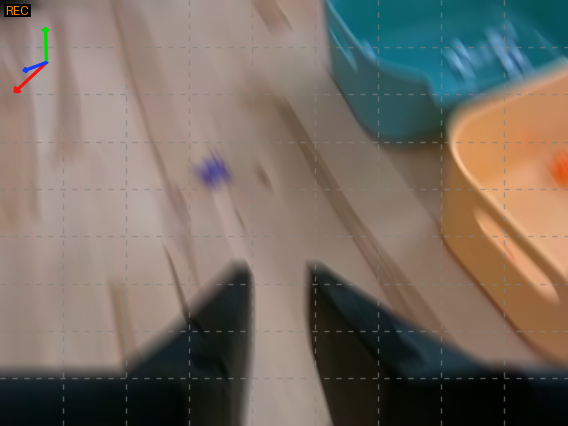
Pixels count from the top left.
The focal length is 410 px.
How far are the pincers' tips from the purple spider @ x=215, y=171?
I estimate 216 millimeters.
